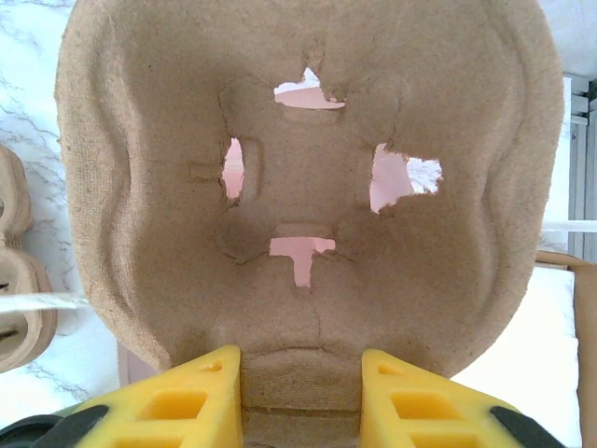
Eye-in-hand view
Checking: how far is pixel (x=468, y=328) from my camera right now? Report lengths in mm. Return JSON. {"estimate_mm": 86}
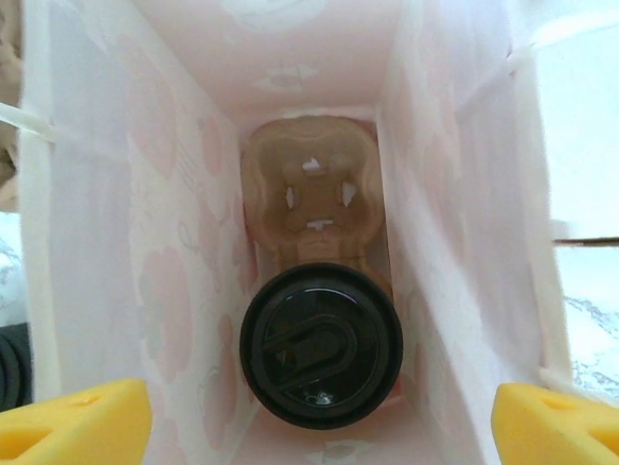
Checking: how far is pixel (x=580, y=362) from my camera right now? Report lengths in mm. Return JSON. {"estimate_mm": 330}
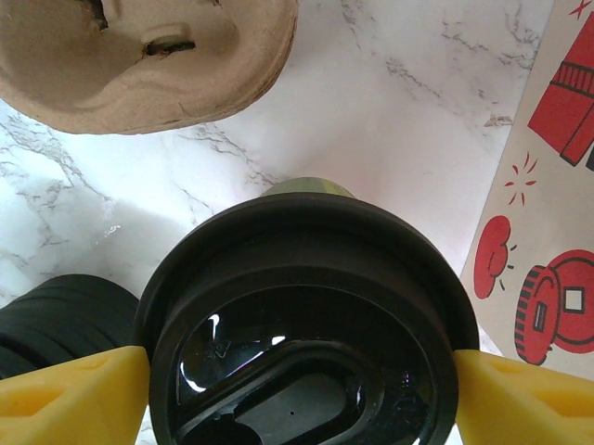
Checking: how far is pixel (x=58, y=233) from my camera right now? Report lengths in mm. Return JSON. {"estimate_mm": 206}
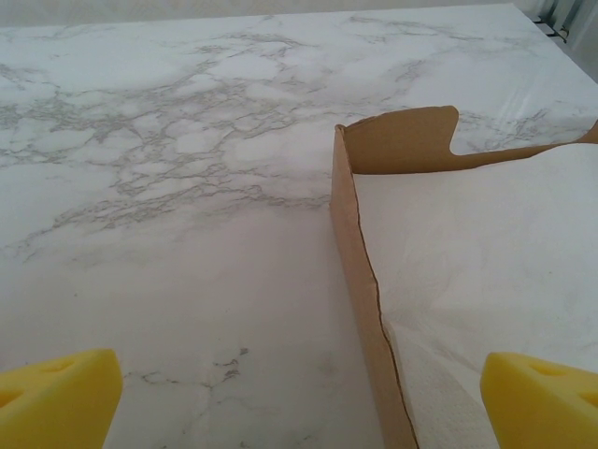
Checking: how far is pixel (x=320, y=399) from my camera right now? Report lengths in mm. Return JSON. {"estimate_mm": 146}
